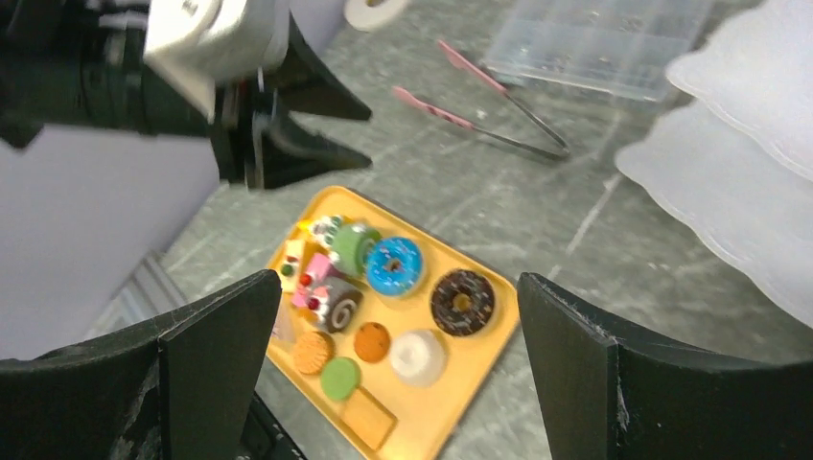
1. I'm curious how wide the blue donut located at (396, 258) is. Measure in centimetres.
6.3 cm
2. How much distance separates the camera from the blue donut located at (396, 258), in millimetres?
459 mm
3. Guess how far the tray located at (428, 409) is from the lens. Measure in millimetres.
407 mm
